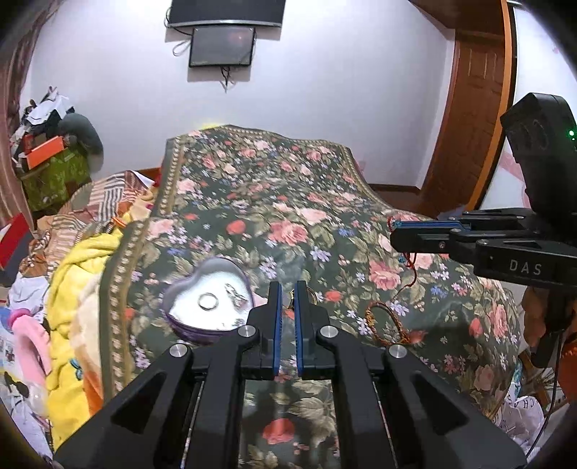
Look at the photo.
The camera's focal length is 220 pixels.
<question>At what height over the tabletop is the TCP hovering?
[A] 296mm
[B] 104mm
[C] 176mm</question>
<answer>[B] 104mm</answer>
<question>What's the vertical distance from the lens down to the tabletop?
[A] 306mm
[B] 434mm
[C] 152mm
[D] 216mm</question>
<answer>[D] 216mm</answer>
